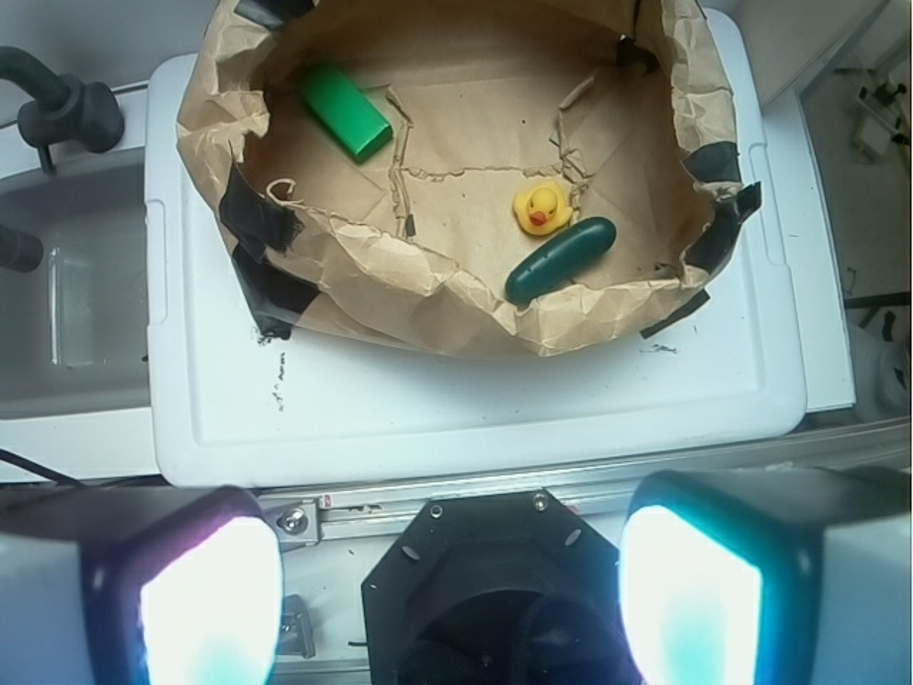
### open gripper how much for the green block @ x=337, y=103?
Approximately 31 millimeters

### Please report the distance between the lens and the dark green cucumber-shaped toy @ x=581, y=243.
Approximately 270 millimeters

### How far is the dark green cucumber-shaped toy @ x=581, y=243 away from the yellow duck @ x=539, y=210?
Approximately 31 millimeters

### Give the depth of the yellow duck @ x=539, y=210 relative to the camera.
Approximately 275 millimeters

